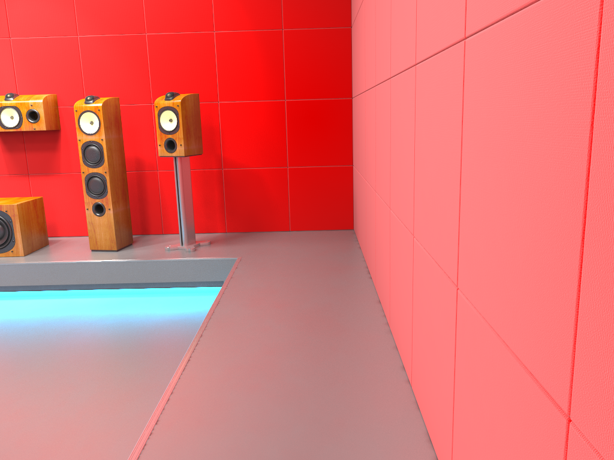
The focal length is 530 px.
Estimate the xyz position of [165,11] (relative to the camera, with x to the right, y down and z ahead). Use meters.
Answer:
(-1.02, -1.58, 3.84)

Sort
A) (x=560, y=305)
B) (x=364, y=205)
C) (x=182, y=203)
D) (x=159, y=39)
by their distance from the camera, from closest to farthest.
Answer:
(x=560, y=305), (x=364, y=205), (x=182, y=203), (x=159, y=39)

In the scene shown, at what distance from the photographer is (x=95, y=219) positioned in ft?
11.9

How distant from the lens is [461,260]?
1083 mm

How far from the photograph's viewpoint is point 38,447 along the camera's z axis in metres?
1.87

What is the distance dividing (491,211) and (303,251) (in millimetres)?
2663

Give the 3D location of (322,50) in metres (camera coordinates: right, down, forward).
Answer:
(0.12, -1.32, 3.89)

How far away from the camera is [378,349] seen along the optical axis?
2002 mm

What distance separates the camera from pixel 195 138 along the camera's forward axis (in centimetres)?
359

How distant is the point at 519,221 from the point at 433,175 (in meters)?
0.56

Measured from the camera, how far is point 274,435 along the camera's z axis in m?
1.48

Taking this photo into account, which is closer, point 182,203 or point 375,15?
point 375,15

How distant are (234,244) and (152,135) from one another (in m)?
1.07

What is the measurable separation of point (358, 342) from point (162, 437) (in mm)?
858

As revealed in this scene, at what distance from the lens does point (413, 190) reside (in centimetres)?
159

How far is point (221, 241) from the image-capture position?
3.88 m

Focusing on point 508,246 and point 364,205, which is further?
point 364,205

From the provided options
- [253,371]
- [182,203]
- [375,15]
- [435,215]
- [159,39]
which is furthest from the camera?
[159,39]

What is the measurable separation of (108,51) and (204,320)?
253 cm

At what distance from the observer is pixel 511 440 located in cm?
82

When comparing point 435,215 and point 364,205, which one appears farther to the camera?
point 364,205

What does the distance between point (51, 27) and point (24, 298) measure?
1966 millimetres

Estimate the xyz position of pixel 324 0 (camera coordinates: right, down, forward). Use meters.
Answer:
(0.13, -1.65, 3.81)
